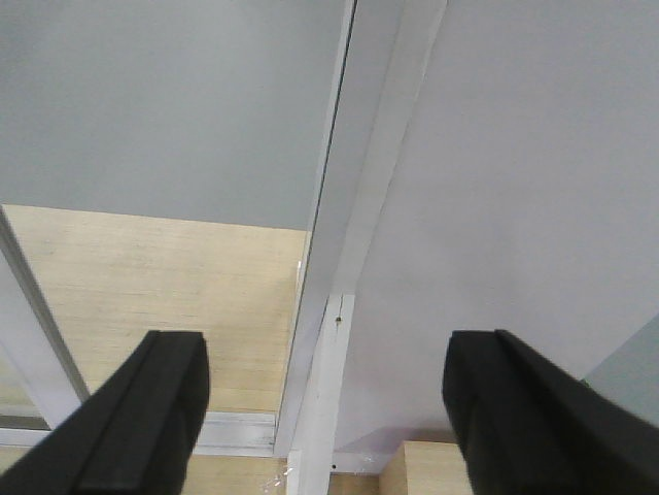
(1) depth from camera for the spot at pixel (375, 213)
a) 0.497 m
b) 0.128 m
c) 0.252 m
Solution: a
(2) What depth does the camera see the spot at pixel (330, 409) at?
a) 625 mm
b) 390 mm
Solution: a
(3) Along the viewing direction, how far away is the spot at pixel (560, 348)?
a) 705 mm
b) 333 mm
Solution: a
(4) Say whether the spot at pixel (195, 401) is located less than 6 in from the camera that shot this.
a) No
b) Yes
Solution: b
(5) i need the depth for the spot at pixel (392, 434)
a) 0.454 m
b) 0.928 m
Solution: b
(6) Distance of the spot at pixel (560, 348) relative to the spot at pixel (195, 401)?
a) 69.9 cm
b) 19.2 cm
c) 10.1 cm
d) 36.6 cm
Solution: a
